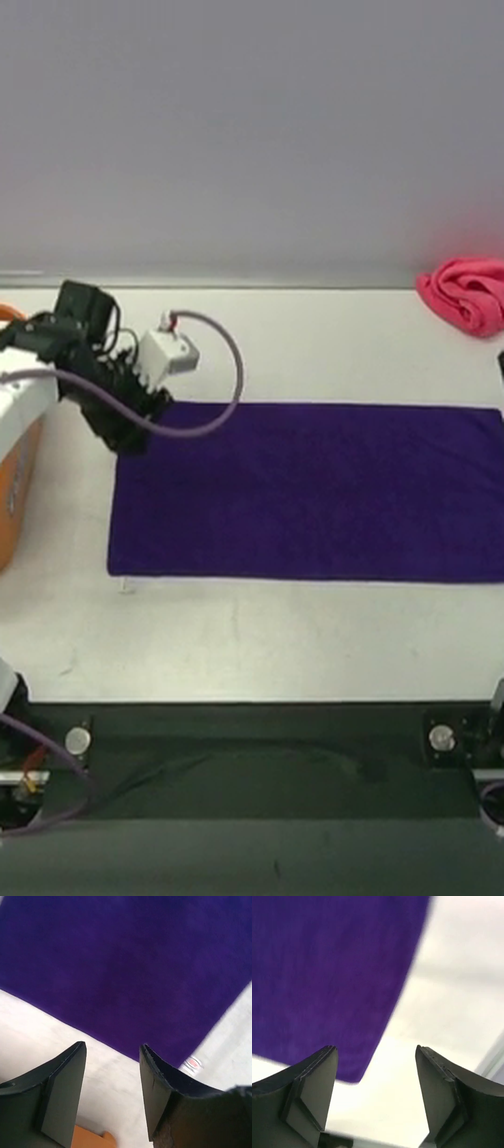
Along the direction of approach, how far does the small label at column 191, row 1064 lie ahead of the tips? Use cm. Tell me briefly.
=> 6.2 centimetres more.
how far sideways is the small label at column 191, row 1064 from the tool tip
Use cm. Tell me briefly.
=> 10.9 centimetres to the right.
